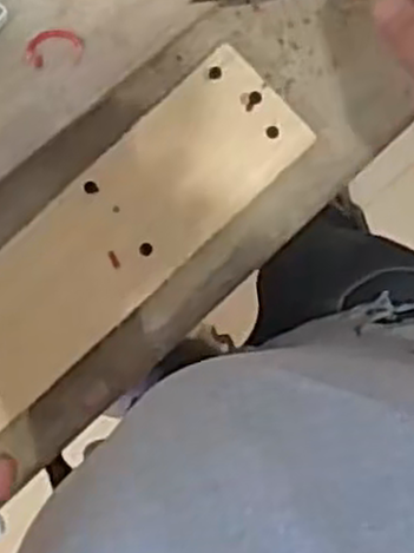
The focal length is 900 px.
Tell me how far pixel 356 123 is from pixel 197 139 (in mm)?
99

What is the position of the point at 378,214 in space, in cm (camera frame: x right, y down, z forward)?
(29.0, -10.8, 154.7)

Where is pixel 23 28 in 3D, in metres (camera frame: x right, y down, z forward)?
(-0.101, -0.135, 0.478)

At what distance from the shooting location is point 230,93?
20.18 inches

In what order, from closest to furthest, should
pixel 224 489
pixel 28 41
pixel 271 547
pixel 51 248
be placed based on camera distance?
pixel 271 547, pixel 224 489, pixel 28 41, pixel 51 248

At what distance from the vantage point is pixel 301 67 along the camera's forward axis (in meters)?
0.535

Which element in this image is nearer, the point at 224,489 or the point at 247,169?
the point at 224,489

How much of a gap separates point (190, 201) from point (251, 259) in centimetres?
5.8

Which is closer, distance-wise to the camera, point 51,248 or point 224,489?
point 224,489

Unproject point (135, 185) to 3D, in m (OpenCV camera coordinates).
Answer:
(-0.042, -0.053, 0.523)

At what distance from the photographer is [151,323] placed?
0.545 m

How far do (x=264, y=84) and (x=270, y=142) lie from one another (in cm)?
3.4

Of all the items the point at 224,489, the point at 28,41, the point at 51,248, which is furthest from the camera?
the point at 51,248

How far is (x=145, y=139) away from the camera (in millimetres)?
517

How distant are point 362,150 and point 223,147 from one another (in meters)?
0.088

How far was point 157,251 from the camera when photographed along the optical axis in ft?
1.729

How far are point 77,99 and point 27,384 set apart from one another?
168 mm

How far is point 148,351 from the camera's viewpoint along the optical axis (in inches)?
21.73

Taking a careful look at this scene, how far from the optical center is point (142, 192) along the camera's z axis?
52.3 cm

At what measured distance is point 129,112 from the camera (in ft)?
1.767

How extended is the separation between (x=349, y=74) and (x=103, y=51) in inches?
6.04

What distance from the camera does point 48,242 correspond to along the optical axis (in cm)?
52.6
